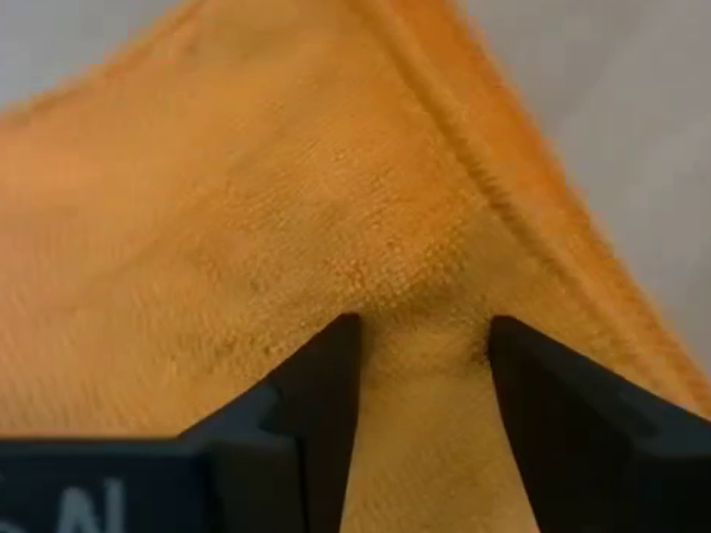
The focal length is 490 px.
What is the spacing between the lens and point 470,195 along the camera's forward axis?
0.11 meters

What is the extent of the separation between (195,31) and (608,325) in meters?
0.12

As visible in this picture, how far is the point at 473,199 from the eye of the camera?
0.11m

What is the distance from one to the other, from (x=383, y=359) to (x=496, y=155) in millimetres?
54

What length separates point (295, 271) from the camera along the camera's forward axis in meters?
0.11

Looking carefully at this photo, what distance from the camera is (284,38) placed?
0.12m

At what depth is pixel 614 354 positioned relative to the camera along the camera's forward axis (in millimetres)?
109

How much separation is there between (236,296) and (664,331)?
0.10 m

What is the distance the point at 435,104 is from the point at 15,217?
10.2cm

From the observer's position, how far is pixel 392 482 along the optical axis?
0.11m

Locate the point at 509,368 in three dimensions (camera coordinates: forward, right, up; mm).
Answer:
(96, 30, -20)

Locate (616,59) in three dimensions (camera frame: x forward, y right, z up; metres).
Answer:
(0.118, 0.064, 0.051)

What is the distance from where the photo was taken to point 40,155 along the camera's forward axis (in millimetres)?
120

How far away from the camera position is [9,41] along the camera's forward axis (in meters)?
0.13

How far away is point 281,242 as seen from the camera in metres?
0.12

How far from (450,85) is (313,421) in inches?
3.28

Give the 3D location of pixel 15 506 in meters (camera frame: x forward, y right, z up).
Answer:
(0.035, -0.024, -0.017)

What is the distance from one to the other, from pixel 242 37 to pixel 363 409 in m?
0.09
